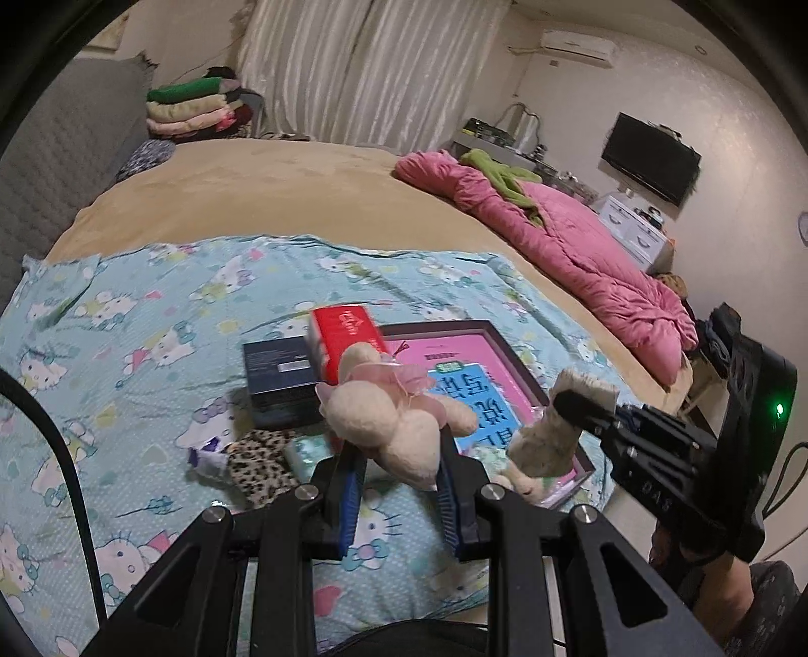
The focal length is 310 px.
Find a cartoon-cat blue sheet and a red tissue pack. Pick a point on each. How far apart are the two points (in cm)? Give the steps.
Cartoon-cat blue sheet: pixel (178, 322), depth ≈ 36.0 cm
Red tissue pack: pixel (335, 327), depth ≈ 32.8 cm
Gap in the image plane ≈ 24.9 cm
Depth gap = 36.0 - 32.8 = 3.2 cm
Distance = √(gap in the image plane² + depth gap²) = √(24.9² + 3.2²) = 25.1 cm
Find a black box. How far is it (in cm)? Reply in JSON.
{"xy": [282, 375], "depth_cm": 29.2}
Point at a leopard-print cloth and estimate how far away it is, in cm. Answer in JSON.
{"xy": [259, 471], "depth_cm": 23.8}
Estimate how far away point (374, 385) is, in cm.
10.4
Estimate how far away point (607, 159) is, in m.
1.699
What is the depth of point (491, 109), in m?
2.547
